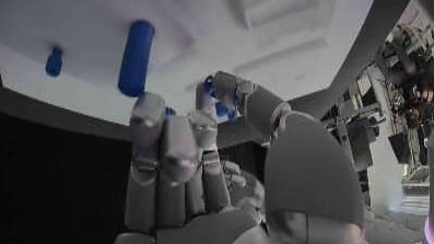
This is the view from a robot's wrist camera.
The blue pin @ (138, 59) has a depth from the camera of 6.9 cm.
